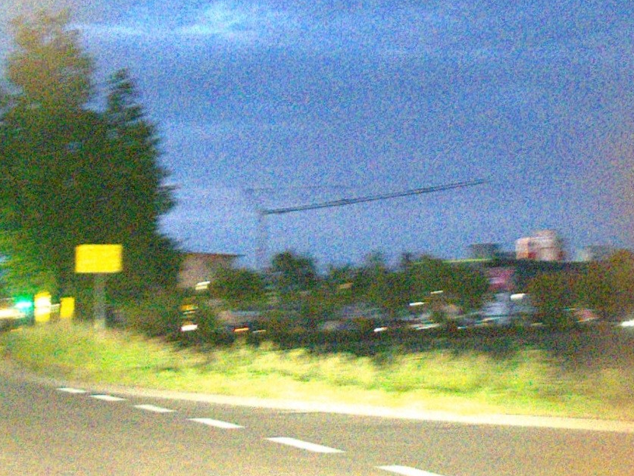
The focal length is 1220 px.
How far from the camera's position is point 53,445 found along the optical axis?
13.6 meters

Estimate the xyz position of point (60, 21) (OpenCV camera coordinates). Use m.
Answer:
(-9.21, -7.37, 43.88)

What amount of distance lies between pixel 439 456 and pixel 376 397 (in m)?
5.54

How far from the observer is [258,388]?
772 inches

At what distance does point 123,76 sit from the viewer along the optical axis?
140 feet

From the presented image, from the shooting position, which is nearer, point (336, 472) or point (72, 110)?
point (336, 472)

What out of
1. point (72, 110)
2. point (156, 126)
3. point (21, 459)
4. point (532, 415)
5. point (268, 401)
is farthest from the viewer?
point (72, 110)

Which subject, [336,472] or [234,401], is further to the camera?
[234,401]

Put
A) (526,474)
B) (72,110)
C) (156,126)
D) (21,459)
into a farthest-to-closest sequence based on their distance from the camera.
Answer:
(72,110)
(156,126)
(21,459)
(526,474)

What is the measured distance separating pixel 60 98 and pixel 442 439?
93.1 ft

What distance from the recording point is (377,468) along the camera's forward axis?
441 inches

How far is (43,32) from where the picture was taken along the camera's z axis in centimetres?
4381

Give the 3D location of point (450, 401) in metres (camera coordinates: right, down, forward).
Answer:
(1.81, 2.11, 16.56)

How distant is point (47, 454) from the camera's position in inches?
501

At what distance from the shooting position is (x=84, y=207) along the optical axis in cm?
3970

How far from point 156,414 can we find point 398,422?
12.7ft

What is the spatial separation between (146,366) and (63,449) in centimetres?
1257

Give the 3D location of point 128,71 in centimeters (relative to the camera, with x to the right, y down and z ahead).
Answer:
(-659, -552, 4275)

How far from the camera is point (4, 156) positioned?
40309mm

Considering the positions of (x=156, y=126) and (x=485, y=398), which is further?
(x=156, y=126)

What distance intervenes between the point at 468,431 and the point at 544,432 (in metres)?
0.89

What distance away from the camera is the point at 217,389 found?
20.4 metres

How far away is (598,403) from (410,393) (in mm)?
2909
